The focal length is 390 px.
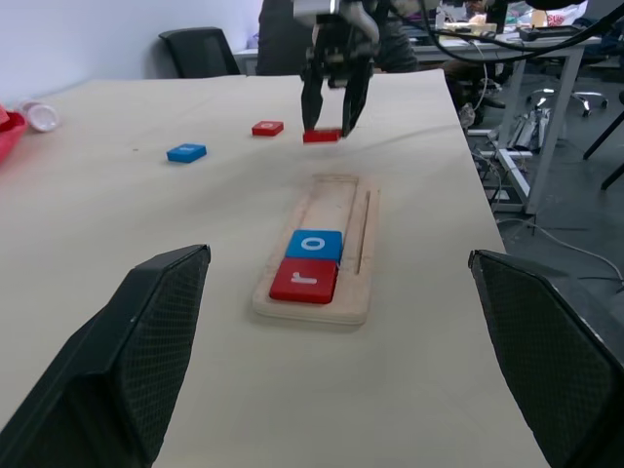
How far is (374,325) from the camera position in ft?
0.61

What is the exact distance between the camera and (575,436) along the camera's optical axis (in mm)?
64

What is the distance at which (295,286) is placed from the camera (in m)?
0.19

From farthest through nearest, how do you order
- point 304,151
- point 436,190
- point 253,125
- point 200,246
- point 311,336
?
point 253,125 > point 304,151 > point 436,190 > point 311,336 > point 200,246

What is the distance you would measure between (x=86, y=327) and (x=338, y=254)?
6.42 inches

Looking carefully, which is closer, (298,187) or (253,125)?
(298,187)

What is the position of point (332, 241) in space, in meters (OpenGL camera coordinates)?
(0.013, -0.003, -0.227)

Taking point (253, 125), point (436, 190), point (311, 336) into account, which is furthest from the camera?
point (253, 125)

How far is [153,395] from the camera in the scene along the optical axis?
0.221 ft

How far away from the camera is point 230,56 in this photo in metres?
1.20

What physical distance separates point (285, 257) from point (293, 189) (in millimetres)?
114

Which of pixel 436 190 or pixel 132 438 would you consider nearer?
pixel 132 438

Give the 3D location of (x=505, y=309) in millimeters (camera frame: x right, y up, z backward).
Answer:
(43, -16, -85)

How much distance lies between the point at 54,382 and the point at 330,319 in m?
0.14

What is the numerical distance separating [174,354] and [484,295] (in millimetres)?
74

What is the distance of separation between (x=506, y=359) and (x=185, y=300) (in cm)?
7.3

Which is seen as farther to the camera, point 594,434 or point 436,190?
point 436,190

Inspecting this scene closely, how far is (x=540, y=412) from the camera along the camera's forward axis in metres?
0.07

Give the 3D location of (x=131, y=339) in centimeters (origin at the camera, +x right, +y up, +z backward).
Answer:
(-2.9, -1.6, -6.0)

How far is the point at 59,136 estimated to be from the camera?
496 millimetres

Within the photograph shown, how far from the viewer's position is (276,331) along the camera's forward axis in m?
0.19

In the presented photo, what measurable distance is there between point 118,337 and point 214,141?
1.334 feet

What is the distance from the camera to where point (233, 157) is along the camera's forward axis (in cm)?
39.2
